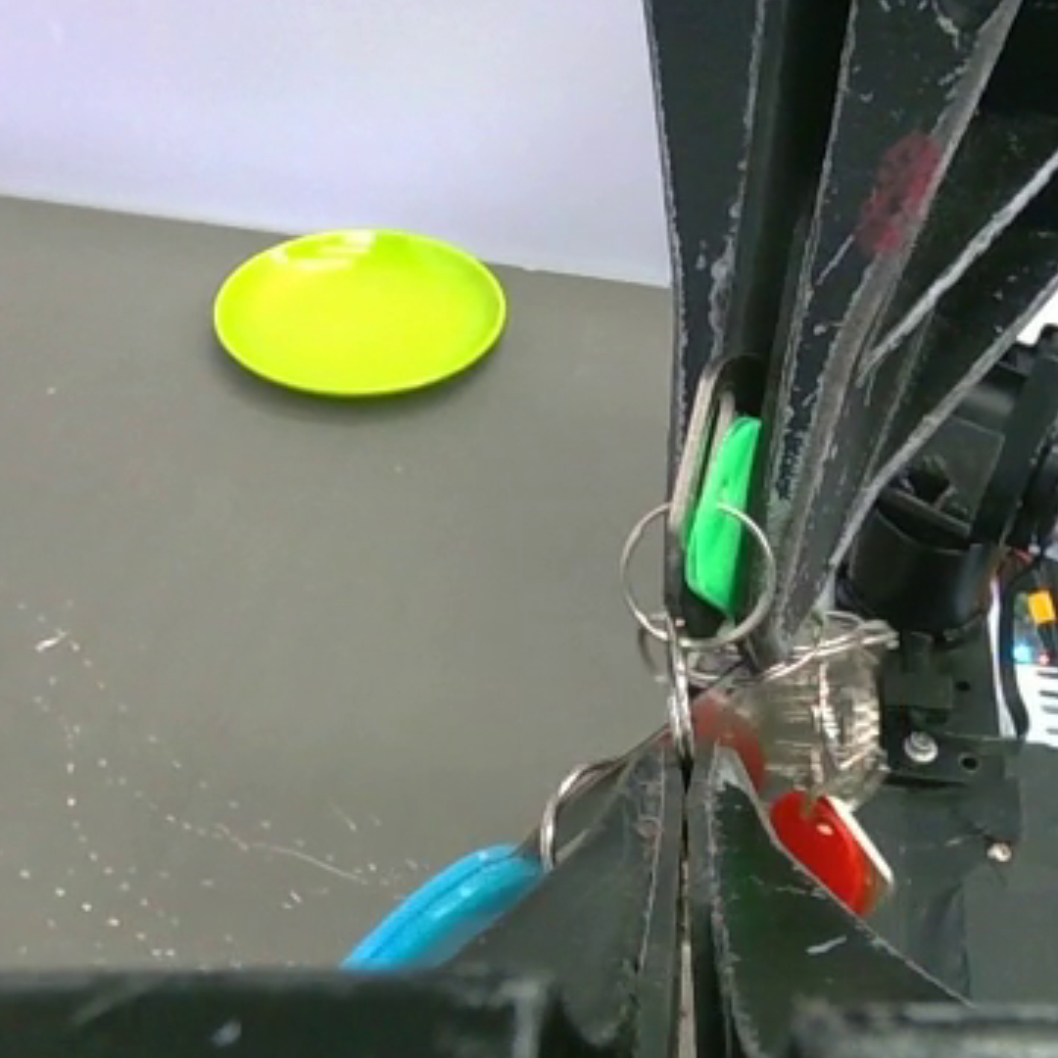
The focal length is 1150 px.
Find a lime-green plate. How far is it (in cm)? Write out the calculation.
Position in the image: (333, 312)
Edge pixels: (216, 312), (504, 312)
Apparent span = 504 - 216 = 288 px
Actual span: about 15.2 cm
Depth = focal length * actual span / apparent span = 1150 * 15.2 / 288 = 60.7 cm
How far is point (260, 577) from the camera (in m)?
0.50
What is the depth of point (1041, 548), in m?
0.43
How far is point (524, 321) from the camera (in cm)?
64.9
